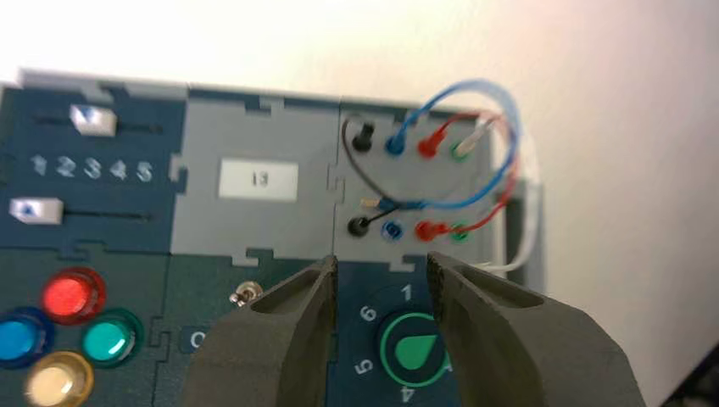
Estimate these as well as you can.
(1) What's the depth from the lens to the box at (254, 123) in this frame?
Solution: about 9.5 inches
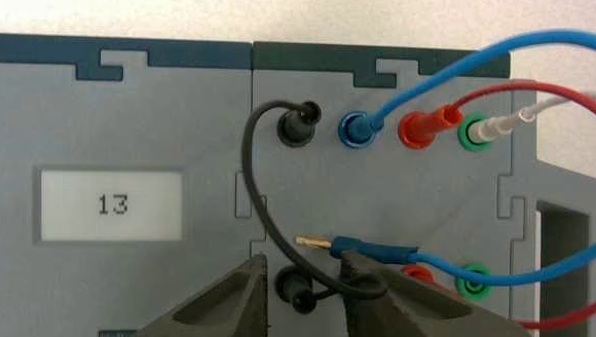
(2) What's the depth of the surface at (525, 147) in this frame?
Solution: about 6.9 inches
